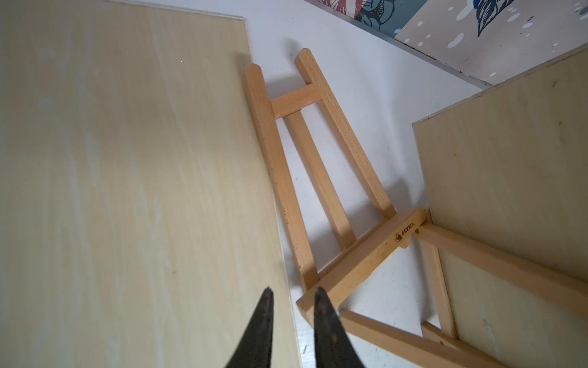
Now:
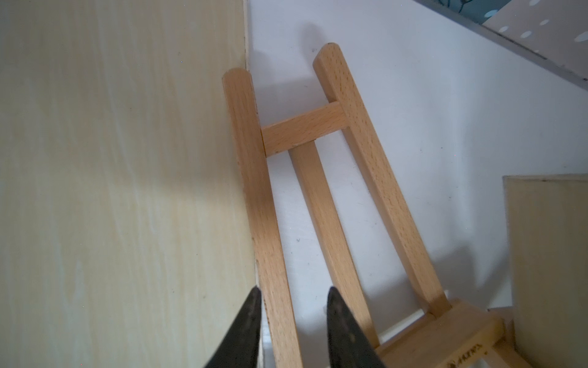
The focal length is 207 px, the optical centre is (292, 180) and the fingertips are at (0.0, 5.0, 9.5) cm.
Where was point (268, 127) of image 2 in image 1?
[274, 99]
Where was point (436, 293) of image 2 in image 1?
[387, 203]
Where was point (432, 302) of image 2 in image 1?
[386, 210]
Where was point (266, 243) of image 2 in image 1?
[281, 171]
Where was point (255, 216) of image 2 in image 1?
[272, 154]
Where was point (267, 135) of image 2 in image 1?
[274, 104]
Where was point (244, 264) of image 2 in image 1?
[265, 193]
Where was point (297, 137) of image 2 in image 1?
[292, 105]
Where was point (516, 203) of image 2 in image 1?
[419, 136]
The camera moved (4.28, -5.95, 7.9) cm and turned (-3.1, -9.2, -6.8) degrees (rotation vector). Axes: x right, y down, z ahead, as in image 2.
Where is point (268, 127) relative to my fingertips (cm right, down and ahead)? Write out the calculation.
Same point in image 1: (274, 99)
Lens distortion: small
Without the rotation = (274, 99) rotated by (3.1, 9.2, 6.8) degrees = (318, 86)
Parallax in x = 318 − 268 = 50 px
Pixels from centre = 318 − 292 = 26 px
Depth = (focal length × move right − pixels from centre × move ahead) ÷ parallax = (207 × 4.28 − 26 × 7.9) ÷ 50 = (885.96 − 205.4) ÷ 50 = 680.56 ÷ 50 = 13.6 cm
Right of the camera ≈ -1.6 cm
Down from the camera ≈ -3.2 cm
From the fingertips = (right, down, depth) − fingertips = (-1.6, -3.2, 13.6) − (0.0, 5.0, 9.5) = (-1.6, -8.2, 4.1) cm
Between the fingers? no
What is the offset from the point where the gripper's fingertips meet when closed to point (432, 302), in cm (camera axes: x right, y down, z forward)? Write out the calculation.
Same point in image 1: (386, 210)
Lens distortion: small
Without the rotation = (386, 210) rotated by (3.1, 9.2, 6.8) degrees = (424, 215)
Parallax in y = 215 − 302 = -87 px
Pixels from centre = 215 − 180 = 35 px
Depth = (focal length × move down − pixels from centre × move ahead) ÷ parallax = (207 × (-5.95) − 35 × 7.9) ÷ (-87) = (-1231.65 − 276.5) ÷ (-87) = -1508.15 ÷ (-87) = 17.3 cm
Right of the camera ≈ 11.7 cm
Down from the camera ≈ 9.6 cm
From the fingertips = (right, down, depth) − fingertips = (11.7, 9.6, 17.3) − (0.0, 5.0, 9.5) = (11.7, 4.6, 7.8) cm
Between the fingers? no
